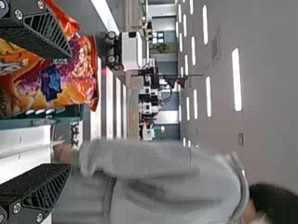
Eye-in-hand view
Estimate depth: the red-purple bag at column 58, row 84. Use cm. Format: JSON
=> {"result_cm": 41.6}
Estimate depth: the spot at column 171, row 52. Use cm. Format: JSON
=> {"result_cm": 1146.2}
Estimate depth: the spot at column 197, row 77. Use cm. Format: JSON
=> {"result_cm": 801.7}
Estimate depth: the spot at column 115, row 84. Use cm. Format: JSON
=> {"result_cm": 502.6}
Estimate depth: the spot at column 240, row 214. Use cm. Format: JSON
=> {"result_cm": 68.8}
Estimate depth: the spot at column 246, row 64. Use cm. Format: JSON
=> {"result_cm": 377.1}
